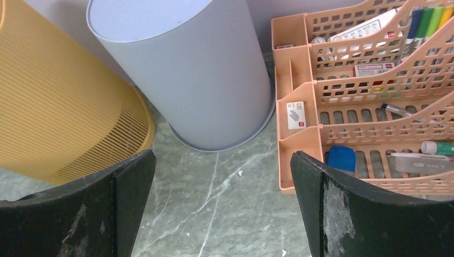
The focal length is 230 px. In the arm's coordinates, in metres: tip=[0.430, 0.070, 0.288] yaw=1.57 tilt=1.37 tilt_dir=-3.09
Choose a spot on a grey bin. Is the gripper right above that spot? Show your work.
Grey bin: pixel (182, 44)
Where the gripper would land: (269, 215)
Offset right in the picture ~ -0.055 m
Offset up in the picture ~ 0.144 m
Picture right, in the arm's axes = (cos(yaw), sin(yaw)) = (cos(1.57), sin(1.57)) = (0.001, 1.000)
Picture up, in the arm's axes = (-sin(yaw), cos(yaw)) = (-1.000, 0.001)
Move = offset right * picture right + offset up * picture up = -0.055 * (0.001, 1.000) + 0.144 * (-1.000, 0.001) = (-0.144, -0.055) m
New position = tip + move = (0.430, 0.070) + (-0.144, -0.055) = (0.286, 0.015) m
Length of the move = sqrt((-0.144)**2 + (-0.055)**2) = 0.154 m
Lined up (within 0.02 m)? 0.154 >= 0.02, so no
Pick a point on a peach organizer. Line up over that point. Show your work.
Peach organizer: pixel (354, 130)
Where the gripper would land: (269, 215)
Offset right in the picture ~ 0.141 m
Offset up in the picture ~ 0.103 m
Picture right, in the arm's axes = (cos(yaw), sin(yaw)) = (cos(1.57), sin(1.57)) = (0.001, 1.000)
Picture up, in the arm's axes = (-sin(yaw), cos(yaw)) = (-1.000, 0.001)
Move = offset right * picture right + offset up * picture up = 0.141 * (0.001, 1.000) + 0.103 * (-1.000, 0.001) = (-0.103, 0.141) m
New position = tip + move = (0.430, 0.070) + (-0.103, 0.141) = (0.327, 0.211) m
Length of the move = sqrt((-0.103)**2 + 0.141**2) = 0.175 m
Lined up to begin with (within 0.02 m)? 0.175 >= 0.02, so no
